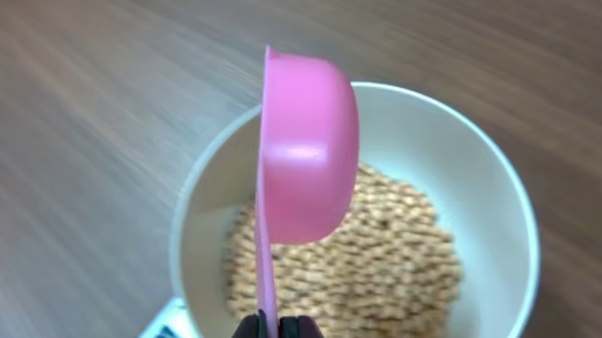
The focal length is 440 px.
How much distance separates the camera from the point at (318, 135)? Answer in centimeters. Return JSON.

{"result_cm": 13.1}

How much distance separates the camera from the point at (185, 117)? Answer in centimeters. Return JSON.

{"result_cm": 38.2}

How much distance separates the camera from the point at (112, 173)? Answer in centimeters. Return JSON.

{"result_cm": 36.6}

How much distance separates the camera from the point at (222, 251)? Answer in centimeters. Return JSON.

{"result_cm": 24.8}

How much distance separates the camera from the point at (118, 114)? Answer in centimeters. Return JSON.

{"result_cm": 39.5}

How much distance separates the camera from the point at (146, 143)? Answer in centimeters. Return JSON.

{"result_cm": 37.5}

